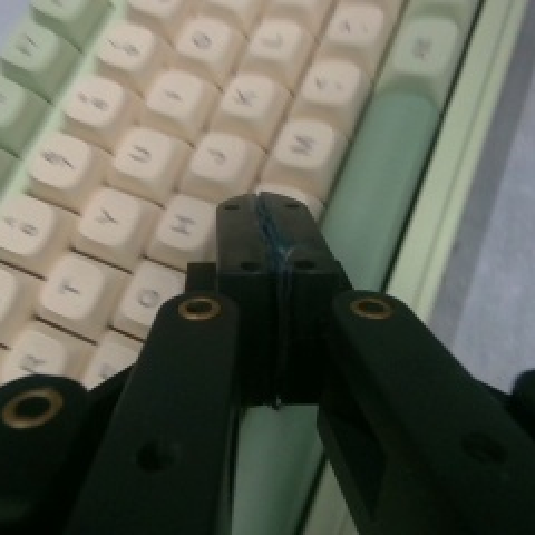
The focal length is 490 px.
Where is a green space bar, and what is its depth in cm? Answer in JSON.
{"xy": [384, 163], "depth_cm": 11.2}
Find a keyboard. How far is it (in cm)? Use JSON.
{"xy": [154, 105], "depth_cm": 12.6}
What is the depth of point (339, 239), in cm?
10.8
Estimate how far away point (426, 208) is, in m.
0.113
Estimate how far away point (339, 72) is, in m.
0.121
